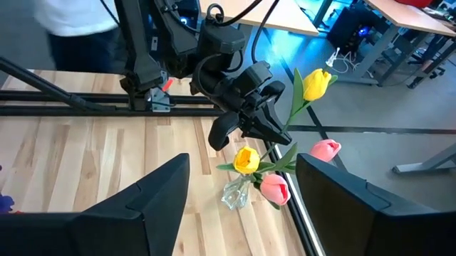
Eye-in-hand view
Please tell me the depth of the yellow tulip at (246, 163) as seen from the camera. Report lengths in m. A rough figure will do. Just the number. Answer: 0.29
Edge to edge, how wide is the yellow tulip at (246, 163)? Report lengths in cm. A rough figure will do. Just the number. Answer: 3
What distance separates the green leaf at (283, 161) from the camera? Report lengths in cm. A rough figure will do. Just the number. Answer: 40
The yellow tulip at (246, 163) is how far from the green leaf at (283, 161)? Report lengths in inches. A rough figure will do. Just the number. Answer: 5
